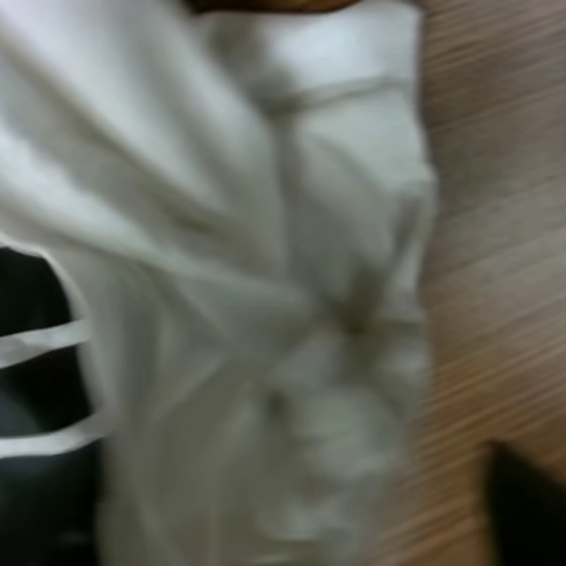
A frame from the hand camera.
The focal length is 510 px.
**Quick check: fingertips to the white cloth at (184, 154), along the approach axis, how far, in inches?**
3.5 inches

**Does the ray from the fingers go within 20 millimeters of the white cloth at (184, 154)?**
no

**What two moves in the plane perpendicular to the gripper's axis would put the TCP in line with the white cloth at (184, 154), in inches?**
left by 1.4 inches; up by 1.5 inches

